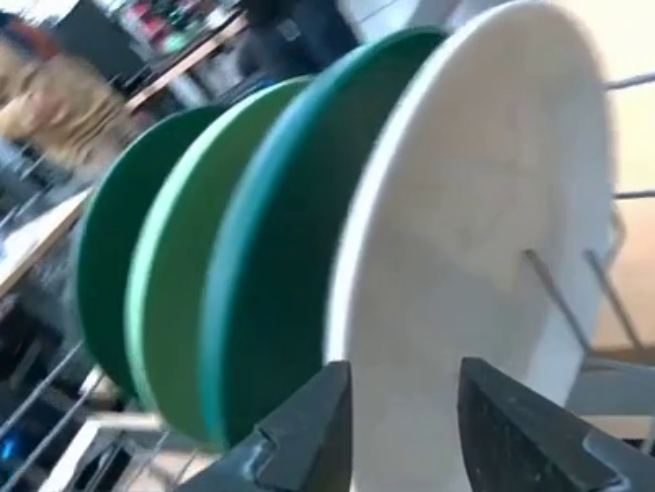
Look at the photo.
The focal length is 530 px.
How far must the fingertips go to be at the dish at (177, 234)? Approx. 18.7 centimetres
